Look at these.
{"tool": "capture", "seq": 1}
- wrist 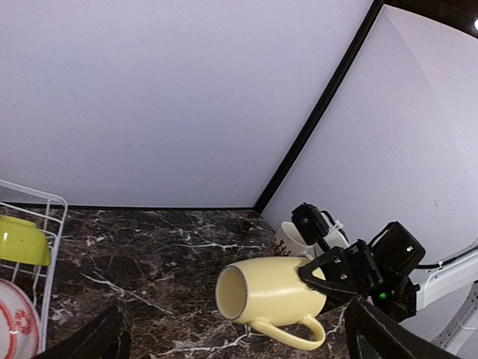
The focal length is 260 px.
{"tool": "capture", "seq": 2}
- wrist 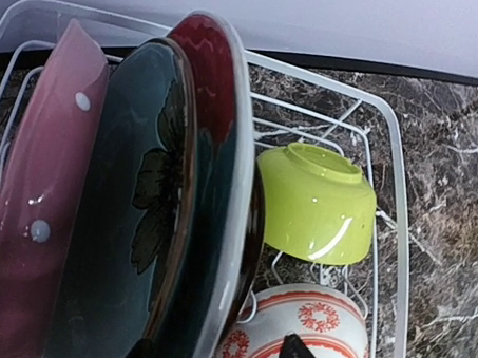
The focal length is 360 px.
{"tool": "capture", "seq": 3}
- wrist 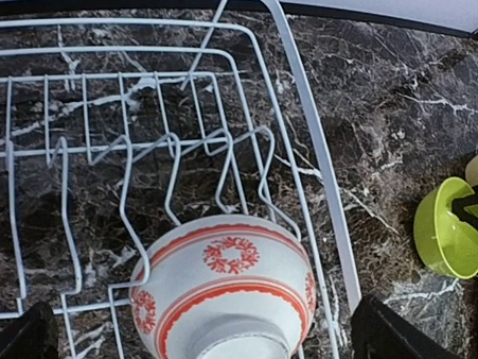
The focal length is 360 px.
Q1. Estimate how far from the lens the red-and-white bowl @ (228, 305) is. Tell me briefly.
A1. Depth: 157 millimeters.

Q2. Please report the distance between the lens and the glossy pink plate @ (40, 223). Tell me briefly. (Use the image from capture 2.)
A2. That's 95 millimeters.

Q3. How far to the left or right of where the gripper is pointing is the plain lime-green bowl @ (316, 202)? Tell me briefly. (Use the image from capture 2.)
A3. Approximately 63 millimeters to the right.

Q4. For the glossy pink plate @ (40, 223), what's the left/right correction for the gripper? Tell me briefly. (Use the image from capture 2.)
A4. Looks like 51 millimeters to the left.

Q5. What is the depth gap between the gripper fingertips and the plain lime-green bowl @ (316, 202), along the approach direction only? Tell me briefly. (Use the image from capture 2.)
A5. Approx. 126 millimeters.

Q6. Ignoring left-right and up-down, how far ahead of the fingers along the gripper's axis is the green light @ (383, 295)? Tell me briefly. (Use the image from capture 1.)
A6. Close to 155 millimeters.

